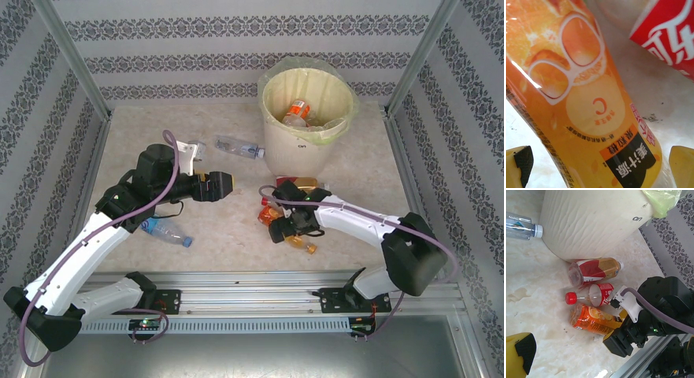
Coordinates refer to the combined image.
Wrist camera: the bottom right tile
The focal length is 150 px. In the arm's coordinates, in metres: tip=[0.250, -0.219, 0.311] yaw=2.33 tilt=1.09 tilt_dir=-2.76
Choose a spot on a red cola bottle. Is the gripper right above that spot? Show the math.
Red cola bottle: at (593, 295)
Spot straight below the gripper: (526, 361)
Error right in the picture ≈ 0.115 m
Error up in the picture ≈ 0.161 m
Picture right, in the arm's axes = (cos(yaw), sin(yaw)) = (cos(2.33), sin(2.33)) = (-0.688, 0.725)
Picture up, in the arm's axes = (-sin(yaw), cos(yaw)) = (-0.725, -0.688)
Move = error right * picture right + error up * picture up = 0.115 * (-0.688, 0.725) + 0.161 * (-0.725, -0.688) = (-0.196, -0.027) m
Goal = tip + move = (0.250, -0.219) + (-0.196, -0.027) = (0.054, -0.246) m
Distance to move = sqrt((-0.196)^2 + (-0.027)^2) = 0.198 m
Lined up (within 0.02 m)? 0.198 >= 0.02, so no
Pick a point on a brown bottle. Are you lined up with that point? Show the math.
Brown bottle: at (595, 270)
Spot straight below the gripper: (526, 361)
Error right in the picture ≈ 0.102 m
Error up in the picture ≈ 0.221 m
Picture right, in the arm's axes = (cos(yaw), sin(yaw)) = (cos(2.33), sin(2.33)) = (-0.688, 0.725)
Picture up, in the arm's axes = (-sin(yaw), cos(yaw)) = (-0.725, -0.688)
Move = error right * picture right + error up * picture up = 0.102 * (-0.688, 0.725) + 0.221 * (-0.725, -0.688) = (-0.230, -0.078) m
Goal = tip + move = (0.250, -0.219) + (-0.230, -0.078) = (0.020, -0.297) m
Distance to move = sqrt((-0.230)^2 + (-0.078)^2) = 0.243 m
Lined up (within 0.02 m)? 0.243 >= 0.02, so no
